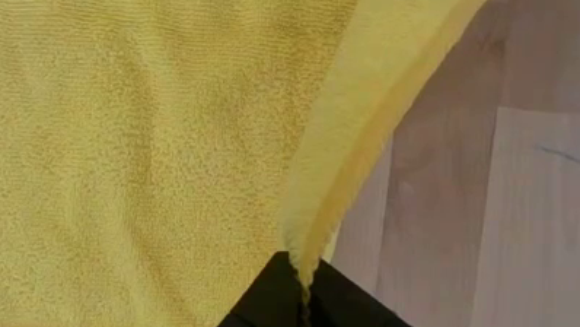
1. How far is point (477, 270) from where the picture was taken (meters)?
0.228 meters
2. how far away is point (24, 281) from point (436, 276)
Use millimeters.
192 millimeters
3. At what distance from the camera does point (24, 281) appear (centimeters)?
20.3 centimeters
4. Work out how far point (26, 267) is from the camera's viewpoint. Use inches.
8.0 inches
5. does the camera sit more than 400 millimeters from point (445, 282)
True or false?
False
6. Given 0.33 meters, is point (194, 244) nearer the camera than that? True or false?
True
